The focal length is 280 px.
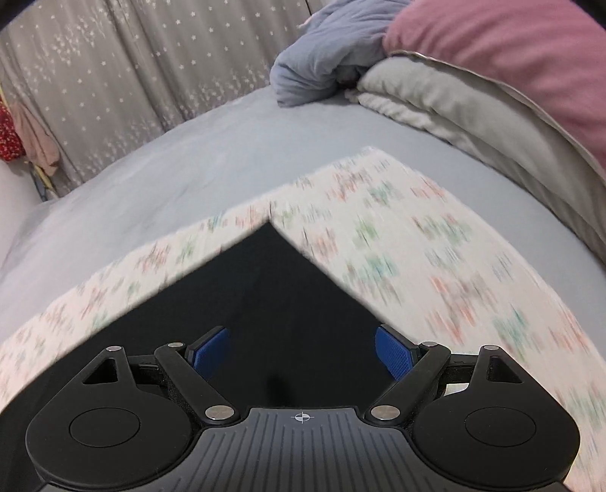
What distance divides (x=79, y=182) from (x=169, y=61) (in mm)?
1100

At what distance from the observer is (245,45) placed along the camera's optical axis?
4.621 ft

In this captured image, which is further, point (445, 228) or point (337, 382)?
point (445, 228)

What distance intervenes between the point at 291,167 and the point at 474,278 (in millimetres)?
283

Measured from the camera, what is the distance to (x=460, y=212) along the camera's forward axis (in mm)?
230

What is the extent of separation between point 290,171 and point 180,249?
177 mm

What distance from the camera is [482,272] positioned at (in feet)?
0.611

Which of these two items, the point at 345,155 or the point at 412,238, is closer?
the point at 412,238

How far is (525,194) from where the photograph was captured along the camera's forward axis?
0.739 feet

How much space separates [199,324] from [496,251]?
25.1cm

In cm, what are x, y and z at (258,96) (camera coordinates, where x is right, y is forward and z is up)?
(-15.6, 82.5, 55.9)

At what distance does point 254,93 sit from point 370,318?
970mm

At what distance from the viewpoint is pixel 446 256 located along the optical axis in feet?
0.680

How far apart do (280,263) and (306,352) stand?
9.1 centimetres

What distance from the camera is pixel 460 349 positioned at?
158mm

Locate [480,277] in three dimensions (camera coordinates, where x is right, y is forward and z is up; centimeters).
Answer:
(13.0, 18.5, -1.0)

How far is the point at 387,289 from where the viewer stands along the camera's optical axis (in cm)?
20.5

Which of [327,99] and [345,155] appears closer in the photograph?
[345,155]

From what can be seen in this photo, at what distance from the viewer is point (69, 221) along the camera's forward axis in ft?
1.948

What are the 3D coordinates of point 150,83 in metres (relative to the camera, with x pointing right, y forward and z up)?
(-0.976, 1.332, 1.134)

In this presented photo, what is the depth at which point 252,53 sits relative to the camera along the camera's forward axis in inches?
57.55

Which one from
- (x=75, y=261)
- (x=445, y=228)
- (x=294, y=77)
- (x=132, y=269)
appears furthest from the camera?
(x=294, y=77)

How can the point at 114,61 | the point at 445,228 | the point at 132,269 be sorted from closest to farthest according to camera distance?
the point at 445,228 < the point at 132,269 < the point at 114,61
